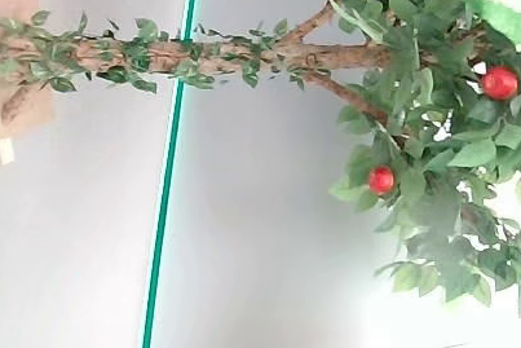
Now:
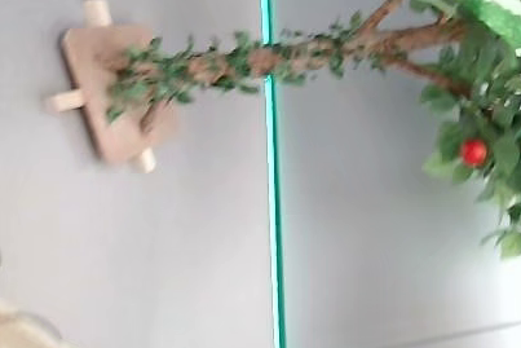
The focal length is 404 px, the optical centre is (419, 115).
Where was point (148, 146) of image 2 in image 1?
[8, 135]
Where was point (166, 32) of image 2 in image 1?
[57, 8]
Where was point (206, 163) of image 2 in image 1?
[81, 158]
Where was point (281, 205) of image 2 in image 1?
[167, 213]
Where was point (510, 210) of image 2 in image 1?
[408, 242]
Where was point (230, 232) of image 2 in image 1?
[99, 239]
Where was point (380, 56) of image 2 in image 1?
[301, 69]
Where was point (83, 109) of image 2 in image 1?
out of view
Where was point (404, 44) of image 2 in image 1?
[328, 61]
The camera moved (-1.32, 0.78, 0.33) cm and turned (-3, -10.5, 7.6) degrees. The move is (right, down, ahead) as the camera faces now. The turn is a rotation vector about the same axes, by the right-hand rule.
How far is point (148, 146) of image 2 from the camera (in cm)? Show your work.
In image 1: (8, 135)
Lens distortion: small
Corrected for the turn = (8, 135) rotated by (3, 10.5, -7.6) degrees = (141, 154)
Shift in y = 154 − 146 = 8 px, too small to triangulate
Depth ≈ 55.9 cm
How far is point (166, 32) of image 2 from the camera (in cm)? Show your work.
In image 1: (57, 8)
Lens distortion: small
Corrected for the turn = (57, 8) rotated by (3, 10.5, -7.6) degrees = (159, 39)
Shift in x = 159 − 166 = -7 px, too small to triangulate
Depth ≈ 71.0 cm
